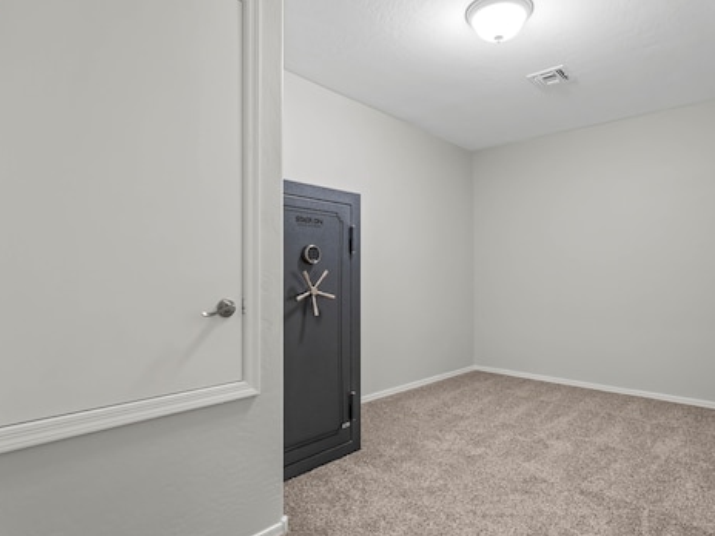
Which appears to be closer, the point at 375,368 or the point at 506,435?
the point at 506,435

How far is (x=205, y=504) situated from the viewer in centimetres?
163

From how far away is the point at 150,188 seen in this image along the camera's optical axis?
1538 mm

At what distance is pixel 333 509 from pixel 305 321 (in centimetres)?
96

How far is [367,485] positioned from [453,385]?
7.23 ft

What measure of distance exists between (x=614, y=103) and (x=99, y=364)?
13.0ft

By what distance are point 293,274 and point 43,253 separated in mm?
1260

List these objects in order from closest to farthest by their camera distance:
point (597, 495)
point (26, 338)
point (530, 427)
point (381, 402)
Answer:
point (26, 338) < point (597, 495) < point (530, 427) < point (381, 402)

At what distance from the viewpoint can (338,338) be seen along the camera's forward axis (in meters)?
2.70

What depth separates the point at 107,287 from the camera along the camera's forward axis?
1454 millimetres

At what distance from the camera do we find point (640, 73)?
9.93 ft

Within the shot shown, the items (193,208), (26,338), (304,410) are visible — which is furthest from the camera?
(304,410)

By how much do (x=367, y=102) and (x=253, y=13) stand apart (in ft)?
7.14

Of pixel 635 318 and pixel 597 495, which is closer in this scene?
pixel 597 495

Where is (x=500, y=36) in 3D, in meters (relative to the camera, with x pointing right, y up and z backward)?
(0.80, 1.28, -2.45)

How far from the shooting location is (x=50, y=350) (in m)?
1.35

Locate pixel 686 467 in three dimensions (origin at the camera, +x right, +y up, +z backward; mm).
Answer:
(1830, -1109, -2319)

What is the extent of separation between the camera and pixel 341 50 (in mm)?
2969

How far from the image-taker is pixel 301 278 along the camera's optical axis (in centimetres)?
252

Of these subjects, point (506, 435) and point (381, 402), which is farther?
point (381, 402)

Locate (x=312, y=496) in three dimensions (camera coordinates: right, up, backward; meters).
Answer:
(-0.21, -1.11, -2.17)

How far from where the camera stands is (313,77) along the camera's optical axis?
3430mm

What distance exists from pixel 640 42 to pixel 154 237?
2933mm
